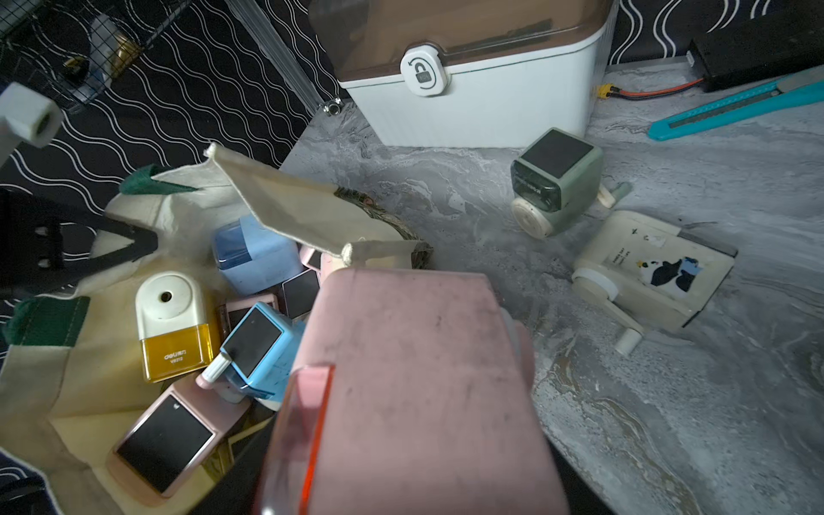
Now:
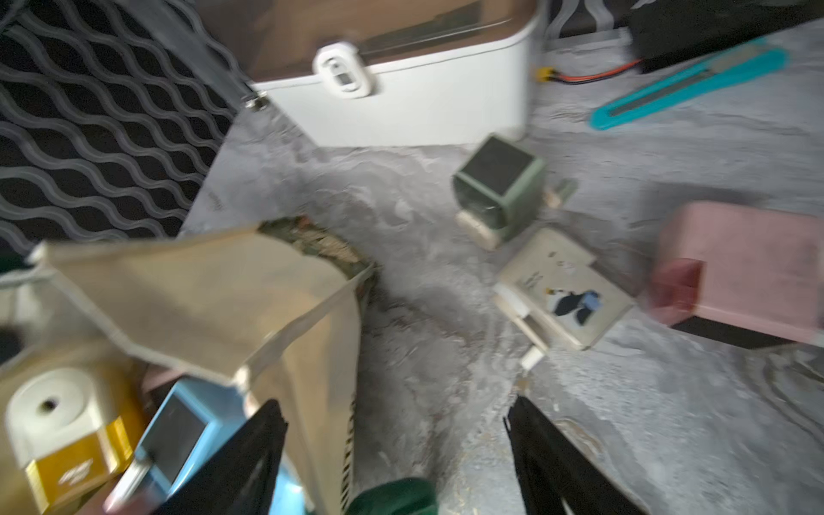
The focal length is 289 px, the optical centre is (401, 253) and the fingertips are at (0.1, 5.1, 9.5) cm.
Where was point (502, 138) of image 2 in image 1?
[563, 131]
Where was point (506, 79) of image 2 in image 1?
[569, 83]
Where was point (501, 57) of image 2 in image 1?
[568, 61]
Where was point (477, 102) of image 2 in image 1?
[538, 105]
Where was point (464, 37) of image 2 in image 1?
[535, 42]
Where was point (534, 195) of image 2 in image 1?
[590, 186]
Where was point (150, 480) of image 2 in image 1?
[232, 370]
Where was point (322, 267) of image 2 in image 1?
[387, 227]
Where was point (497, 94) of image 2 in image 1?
[559, 97]
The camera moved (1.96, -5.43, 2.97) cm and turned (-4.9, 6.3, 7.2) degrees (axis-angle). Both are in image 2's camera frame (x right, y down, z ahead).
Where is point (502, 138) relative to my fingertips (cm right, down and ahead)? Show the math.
In image 1: (563, 131)
Lens distortion: small
Corrected for the turn = (563, 131) rotated by (4.9, -6.3, -7.2) degrees = (512, 90)
Parallax in y = 90 - 138 = -48 px
Pixels from centre = 90 - 253 = -163 px
Depth = (focal length × move down - pixels from centre × move ahead) / parallax = (289 × (-5.43) - (-163) × 2.97) / (-48) = (-1569.27 - (-484.11)) / (-48) = -1085.16 / (-48) = 22.6 cm
Right of the camera ≈ 8.0 cm
Down from the camera ≈ -8.5 cm
From the fingertips = (right, down, depth) - fingertips = (8.0, -8.5, 22.6) - (0.1, 5.1, 9.5) = (7.9, -13.6, 13.1) cm
Is that point where the fingertips would close? no
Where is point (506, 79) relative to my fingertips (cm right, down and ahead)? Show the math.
In image 1: (569, 83)
Lens distortion: small
Corrected for the turn = (569, 83) rotated by (4.9, -6.3, -7.2) degrees = (513, 40)
Parallax in y = 40 - 79 = -39 px
Pixels from centre = 40 - 253 = -213 px
Depth = (focal length × move down - pixels from centre × move ahead) / parallax = (289 × (-5.43) - (-213) × 2.97) / (-39) = (-1569.27 - (-632.61)) / (-39) = -936.66 / (-39) = 24.0 cm
Right of the camera ≈ 8.7 cm
Down from the camera ≈ -13.5 cm
From the fingertips = (right, down, depth) - fingertips = (8.7, -13.5, 24.0) - (0.1, 5.1, 9.5) = (8.6, -18.6, 14.5) cm
Is that point where the fingertips would close? no
